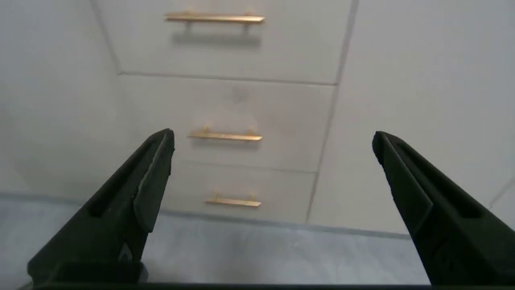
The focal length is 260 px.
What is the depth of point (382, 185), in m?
0.587
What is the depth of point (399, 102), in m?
0.443
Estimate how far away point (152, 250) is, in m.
0.758
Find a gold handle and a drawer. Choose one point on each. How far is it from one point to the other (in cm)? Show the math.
Gold handle: pixel (187, 16), depth ≈ 36.9 cm
Drawer: pixel (286, 48), depth ≈ 40.2 cm
Offset in the image plane ≈ 14.8 cm
Depth offset = 40.2 - 36.9 = 3.3 cm
Distance = sqrt(offset in the image plane^2 + depth offset^2) = sqrt(14.8^2 + 3.3^2) = 15.2 cm
